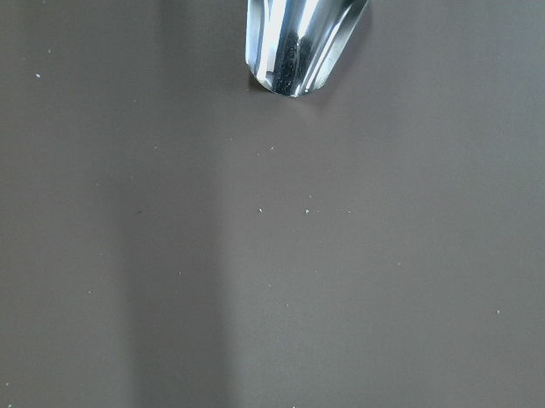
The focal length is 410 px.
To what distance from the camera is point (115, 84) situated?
0.354m

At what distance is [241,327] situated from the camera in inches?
14.44

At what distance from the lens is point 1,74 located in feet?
1.165

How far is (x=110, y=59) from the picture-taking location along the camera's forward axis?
13.89 inches

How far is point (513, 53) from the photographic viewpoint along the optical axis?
0.347 meters

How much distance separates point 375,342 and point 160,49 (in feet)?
1.054

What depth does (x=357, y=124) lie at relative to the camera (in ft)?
1.158

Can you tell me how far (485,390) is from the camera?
14.43 inches

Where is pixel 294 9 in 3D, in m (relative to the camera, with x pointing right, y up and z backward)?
(0.018, 0.156, -0.325)

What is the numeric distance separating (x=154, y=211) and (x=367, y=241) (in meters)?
0.191

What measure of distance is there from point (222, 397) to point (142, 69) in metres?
0.303

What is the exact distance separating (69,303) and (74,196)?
0.317ft

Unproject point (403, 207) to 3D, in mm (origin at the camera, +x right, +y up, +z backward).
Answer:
(115, -3, -357)

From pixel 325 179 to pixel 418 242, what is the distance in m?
0.100

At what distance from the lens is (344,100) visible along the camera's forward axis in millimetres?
352

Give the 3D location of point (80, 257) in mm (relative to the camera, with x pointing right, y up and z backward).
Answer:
(-172, -48, -365)

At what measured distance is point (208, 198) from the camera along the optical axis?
14.16 inches

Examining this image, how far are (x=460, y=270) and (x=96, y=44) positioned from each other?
0.376 metres

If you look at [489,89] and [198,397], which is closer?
[489,89]
